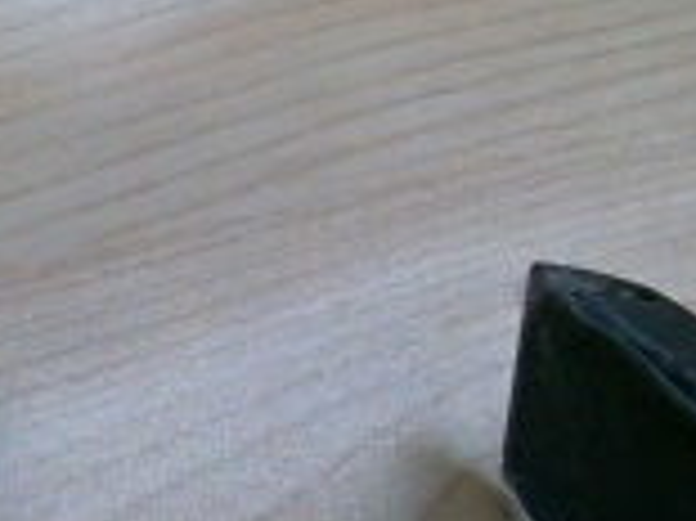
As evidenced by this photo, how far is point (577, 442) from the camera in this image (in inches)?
3.51

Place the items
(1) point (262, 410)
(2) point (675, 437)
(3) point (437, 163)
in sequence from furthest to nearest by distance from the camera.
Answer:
(3) point (437, 163), (1) point (262, 410), (2) point (675, 437)

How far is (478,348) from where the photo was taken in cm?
12.4

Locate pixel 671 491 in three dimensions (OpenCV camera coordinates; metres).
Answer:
(0.023, 0.017, 0.078)

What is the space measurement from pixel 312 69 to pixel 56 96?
0.036 meters

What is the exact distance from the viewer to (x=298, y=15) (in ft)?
0.480

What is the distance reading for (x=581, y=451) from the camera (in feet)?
0.291

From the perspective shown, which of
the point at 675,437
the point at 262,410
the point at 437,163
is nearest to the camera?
the point at 675,437

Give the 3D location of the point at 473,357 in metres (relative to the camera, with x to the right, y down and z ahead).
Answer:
(0.014, 0.012, 0.123)

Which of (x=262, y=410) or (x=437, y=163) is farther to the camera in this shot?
(x=437, y=163)

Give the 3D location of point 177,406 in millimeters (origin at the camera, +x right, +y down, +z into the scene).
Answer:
(-20, 17, 110)

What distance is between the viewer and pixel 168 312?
11.6 centimetres

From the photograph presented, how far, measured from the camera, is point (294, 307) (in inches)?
4.74

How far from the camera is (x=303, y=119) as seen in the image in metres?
0.136

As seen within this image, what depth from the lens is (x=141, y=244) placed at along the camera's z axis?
0.393ft

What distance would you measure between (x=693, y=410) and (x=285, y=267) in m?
0.058

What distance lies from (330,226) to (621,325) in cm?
4.9

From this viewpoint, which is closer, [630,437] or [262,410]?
[630,437]

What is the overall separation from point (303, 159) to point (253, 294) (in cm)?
2.2

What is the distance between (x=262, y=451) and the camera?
0.359ft

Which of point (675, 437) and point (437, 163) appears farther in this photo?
point (437, 163)

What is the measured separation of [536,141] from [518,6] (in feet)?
0.083

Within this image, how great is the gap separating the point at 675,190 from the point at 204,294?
0.066 m
